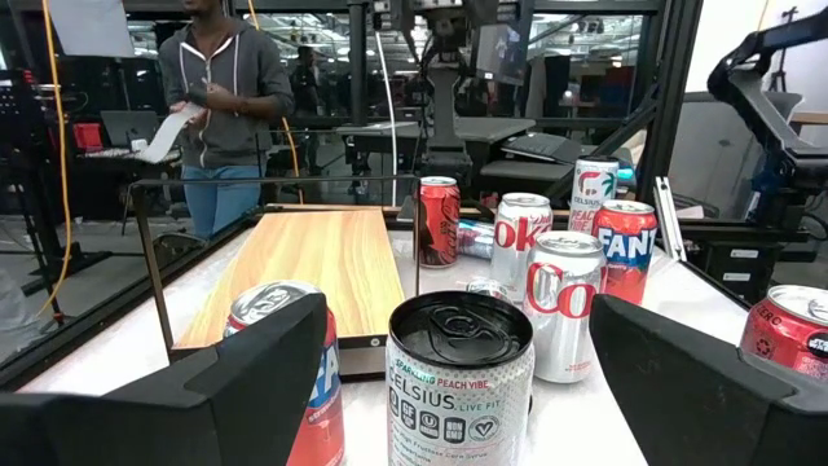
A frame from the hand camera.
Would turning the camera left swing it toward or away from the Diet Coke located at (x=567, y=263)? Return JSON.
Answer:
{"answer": "away from"}
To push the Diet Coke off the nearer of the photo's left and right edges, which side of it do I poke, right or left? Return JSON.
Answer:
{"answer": "left"}
